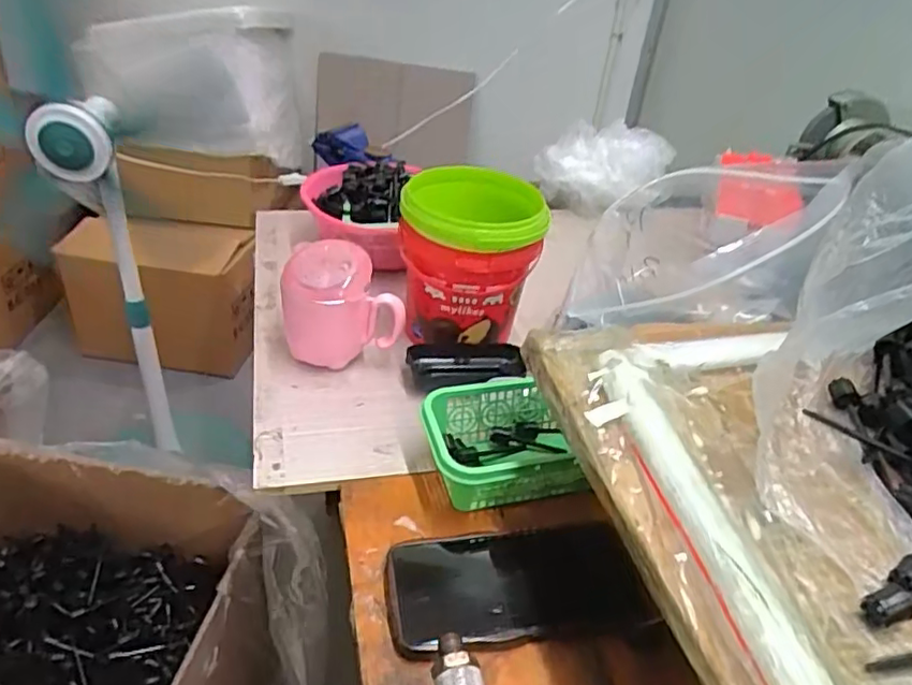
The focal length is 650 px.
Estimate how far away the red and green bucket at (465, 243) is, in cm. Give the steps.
Edges: (475, 166), (475, 343)
Physical span: about 17.2 cm
Span in pixels = 343 - 166 = 177 px
Depth = focal length * physical span / span in pixels = 650 * 17.2 / 177 = 63.2 cm
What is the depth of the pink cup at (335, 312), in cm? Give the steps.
Edges: (339, 239), (339, 370)
Physical span: about 12.1 cm
Span in pixels = 370 - 239 = 131 px
Depth = focal length * physical span / span in pixels = 650 * 12.1 / 131 = 60.0 cm
